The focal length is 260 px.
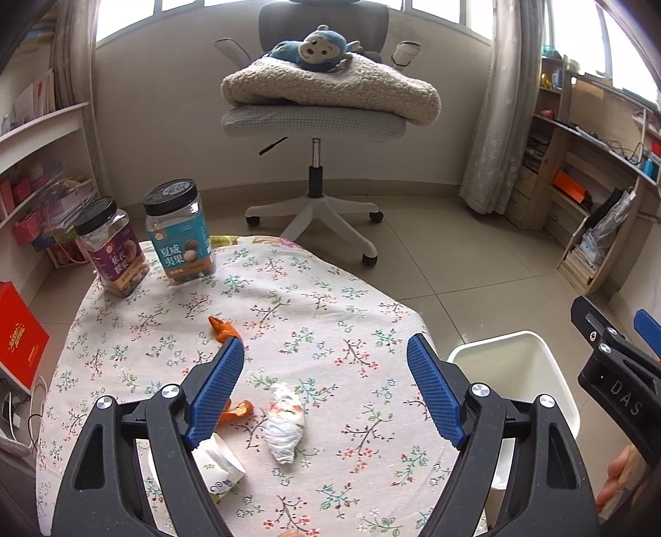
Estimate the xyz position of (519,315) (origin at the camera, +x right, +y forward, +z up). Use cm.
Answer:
(67.8, 72.2, -16.2)

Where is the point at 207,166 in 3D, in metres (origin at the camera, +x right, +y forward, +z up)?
(-0.603, 1.080, 0.505)

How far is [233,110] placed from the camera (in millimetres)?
528

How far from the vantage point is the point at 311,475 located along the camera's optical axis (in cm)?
19.6

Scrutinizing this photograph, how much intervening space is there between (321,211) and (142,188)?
38.89 inches

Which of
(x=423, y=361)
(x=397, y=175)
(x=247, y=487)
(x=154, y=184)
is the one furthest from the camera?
(x=397, y=175)

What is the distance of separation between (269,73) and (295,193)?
81.9cm

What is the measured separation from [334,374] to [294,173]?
112.4 cm

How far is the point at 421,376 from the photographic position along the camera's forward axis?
96 mm

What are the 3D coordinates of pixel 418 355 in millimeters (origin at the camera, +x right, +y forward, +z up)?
(38, 102, -38)

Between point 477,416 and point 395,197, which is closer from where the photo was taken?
point 477,416

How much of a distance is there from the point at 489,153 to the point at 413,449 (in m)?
1.33

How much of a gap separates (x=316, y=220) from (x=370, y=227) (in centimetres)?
23.4

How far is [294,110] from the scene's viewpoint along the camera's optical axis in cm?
50.6

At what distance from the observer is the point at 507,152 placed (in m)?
0.99

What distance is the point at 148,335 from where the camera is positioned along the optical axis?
0.31 meters

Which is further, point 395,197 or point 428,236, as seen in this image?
point 395,197

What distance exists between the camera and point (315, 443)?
0.22 meters

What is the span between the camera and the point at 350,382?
28.5cm

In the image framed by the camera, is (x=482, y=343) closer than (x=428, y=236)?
Yes

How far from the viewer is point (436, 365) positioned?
8.9 cm

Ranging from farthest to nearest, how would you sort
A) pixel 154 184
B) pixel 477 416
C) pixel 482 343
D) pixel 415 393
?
pixel 154 184 > pixel 482 343 > pixel 415 393 > pixel 477 416

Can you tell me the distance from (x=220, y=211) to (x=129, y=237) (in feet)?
2.80
